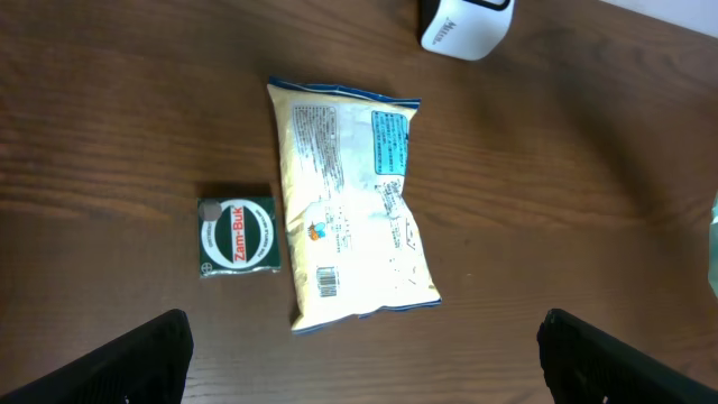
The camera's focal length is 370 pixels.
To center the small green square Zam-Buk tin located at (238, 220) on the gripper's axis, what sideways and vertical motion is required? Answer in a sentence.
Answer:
It's 100 millimeters to the left and 71 millimeters down in the gripper's frame.
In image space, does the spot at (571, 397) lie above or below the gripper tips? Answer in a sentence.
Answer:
The spot at (571, 397) appears below the gripper tips in the picture.
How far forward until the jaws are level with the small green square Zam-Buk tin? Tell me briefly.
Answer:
188 millimeters along the approach axis.
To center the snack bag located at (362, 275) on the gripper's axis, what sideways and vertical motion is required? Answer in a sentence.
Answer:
In the end effector's frame, pointing the fingers straight at the snack bag located at (362, 275) calls for a shift of 1 millimeter to the right and 117 millimeters down.
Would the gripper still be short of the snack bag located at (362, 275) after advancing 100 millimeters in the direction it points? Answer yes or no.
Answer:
yes
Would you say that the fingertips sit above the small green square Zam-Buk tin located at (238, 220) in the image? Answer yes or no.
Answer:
No.
